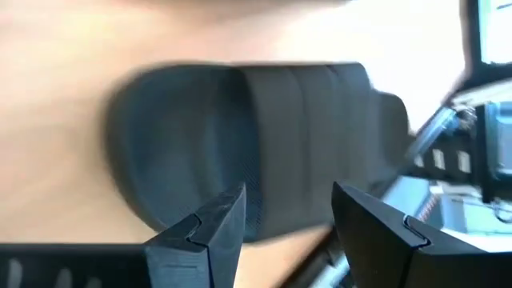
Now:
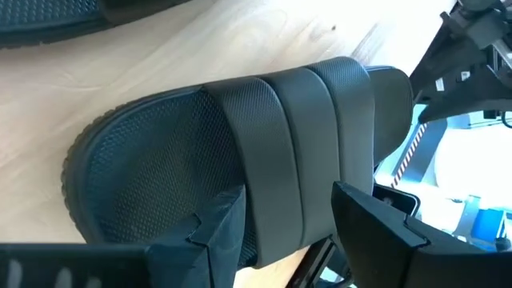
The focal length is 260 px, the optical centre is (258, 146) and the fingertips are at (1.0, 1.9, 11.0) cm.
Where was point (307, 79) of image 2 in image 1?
[324, 76]
